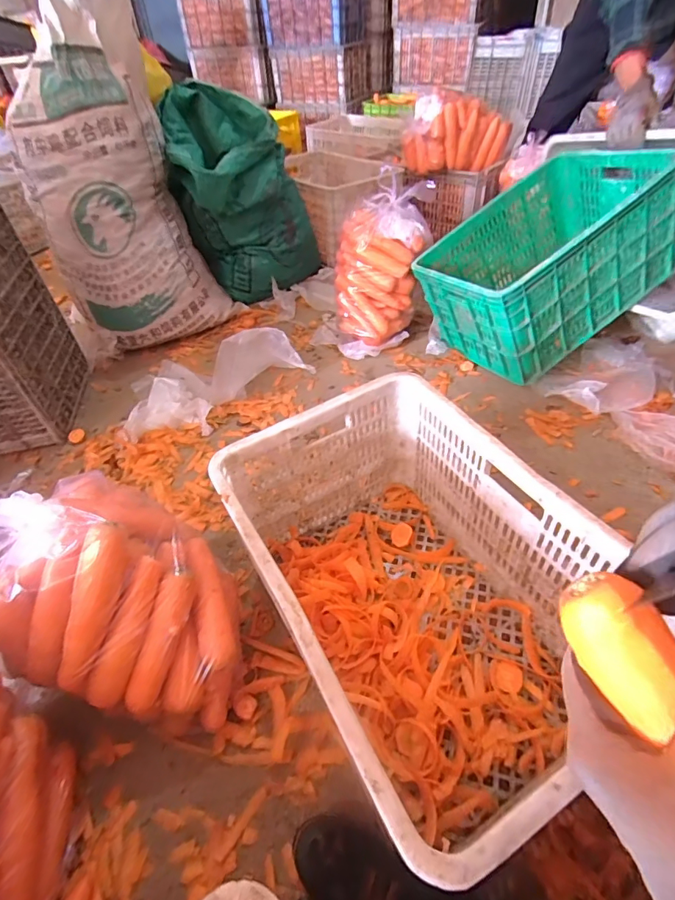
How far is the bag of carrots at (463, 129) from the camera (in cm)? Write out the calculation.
Endpoints: (403, 135), (510, 135)
Real size ≈ 36.3 cm
Size in pixels = 510 - 403 = 107 px
Focal length ≈ 450 px
Depth = focal length · real size / size in pixels = 450 · 36.3 / 107 = 152.7 cm
